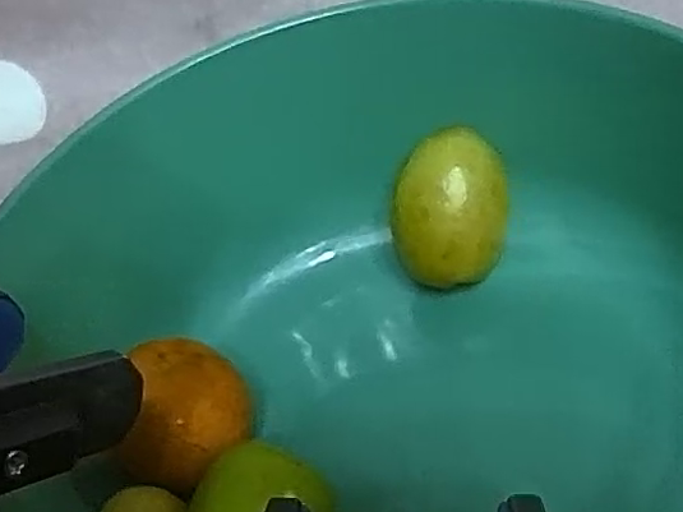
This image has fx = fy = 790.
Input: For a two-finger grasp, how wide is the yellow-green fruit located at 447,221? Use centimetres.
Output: 3.2 cm
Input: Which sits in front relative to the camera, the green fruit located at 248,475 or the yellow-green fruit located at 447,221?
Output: the green fruit
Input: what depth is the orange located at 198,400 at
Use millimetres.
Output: 187 mm
